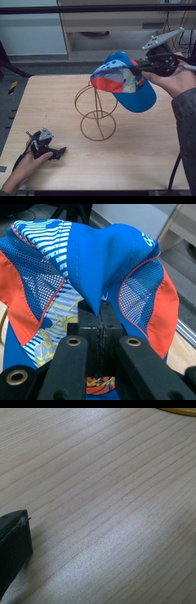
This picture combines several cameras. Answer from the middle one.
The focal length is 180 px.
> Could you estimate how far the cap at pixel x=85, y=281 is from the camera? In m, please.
0.094
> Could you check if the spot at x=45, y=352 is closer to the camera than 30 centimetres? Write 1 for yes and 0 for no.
1
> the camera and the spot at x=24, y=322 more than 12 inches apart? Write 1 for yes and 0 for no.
0
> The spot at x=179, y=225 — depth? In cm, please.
134.8
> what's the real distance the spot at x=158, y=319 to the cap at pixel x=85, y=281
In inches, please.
2.9
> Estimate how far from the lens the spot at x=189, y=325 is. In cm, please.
133.8
